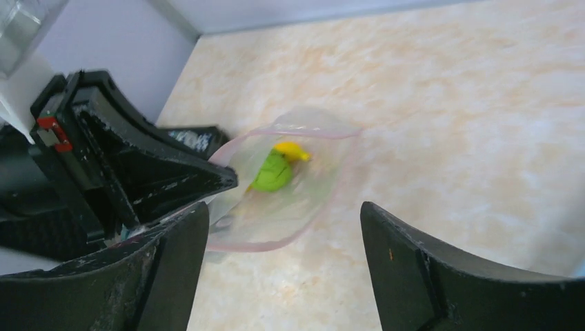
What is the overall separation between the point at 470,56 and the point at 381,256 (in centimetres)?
44.7

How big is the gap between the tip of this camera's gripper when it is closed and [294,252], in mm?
329

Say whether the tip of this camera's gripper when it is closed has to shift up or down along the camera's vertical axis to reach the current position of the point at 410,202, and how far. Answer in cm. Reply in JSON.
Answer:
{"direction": "down", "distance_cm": 2.7}

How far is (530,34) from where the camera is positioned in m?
0.414

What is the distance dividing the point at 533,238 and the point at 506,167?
8.7cm

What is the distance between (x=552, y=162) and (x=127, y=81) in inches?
34.92

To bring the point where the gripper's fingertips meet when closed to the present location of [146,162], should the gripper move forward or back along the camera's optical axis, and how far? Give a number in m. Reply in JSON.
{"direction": "forward", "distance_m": 0.048}

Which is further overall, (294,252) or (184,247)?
(294,252)

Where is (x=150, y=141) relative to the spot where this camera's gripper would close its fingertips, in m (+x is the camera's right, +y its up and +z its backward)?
(-0.089, 0.038, -0.046)

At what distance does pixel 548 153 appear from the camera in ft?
1.148

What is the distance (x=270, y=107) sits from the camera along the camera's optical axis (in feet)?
2.002

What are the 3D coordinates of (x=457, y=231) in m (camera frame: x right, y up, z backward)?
(0.202, -0.079, -0.365)

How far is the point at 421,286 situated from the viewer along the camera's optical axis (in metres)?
0.083

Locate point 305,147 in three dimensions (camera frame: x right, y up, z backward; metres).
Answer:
(0.023, 0.035, -0.526)

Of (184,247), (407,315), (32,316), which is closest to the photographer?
(32,316)

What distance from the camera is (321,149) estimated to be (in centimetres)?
51.0

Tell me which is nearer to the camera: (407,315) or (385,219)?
(407,315)

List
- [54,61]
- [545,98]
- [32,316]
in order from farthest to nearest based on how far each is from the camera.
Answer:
[54,61]
[545,98]
[32,316]

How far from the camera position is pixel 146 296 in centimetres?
8.3

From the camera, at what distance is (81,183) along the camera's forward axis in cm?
16.9

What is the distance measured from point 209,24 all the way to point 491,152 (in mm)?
780

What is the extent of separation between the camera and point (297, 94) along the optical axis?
1.924 ft

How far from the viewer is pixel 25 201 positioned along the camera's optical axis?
17.2 centimetres

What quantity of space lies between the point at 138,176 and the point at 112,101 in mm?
51

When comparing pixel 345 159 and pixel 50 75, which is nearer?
pixel 50 75

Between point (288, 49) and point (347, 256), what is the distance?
1.506 ft

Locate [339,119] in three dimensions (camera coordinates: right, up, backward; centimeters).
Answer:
(8.1, 8.3, -51.5)
